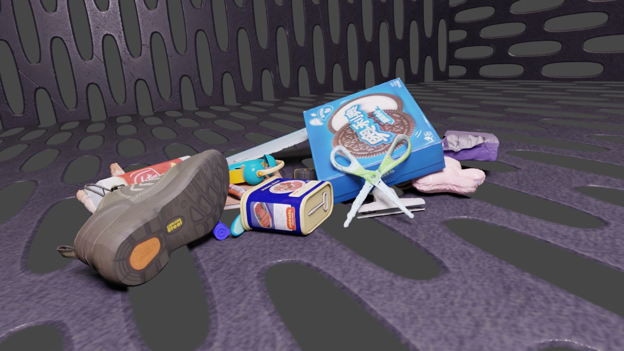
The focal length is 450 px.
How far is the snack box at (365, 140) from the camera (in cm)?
77.0
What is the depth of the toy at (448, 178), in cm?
71.9
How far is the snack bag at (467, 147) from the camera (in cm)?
83.8
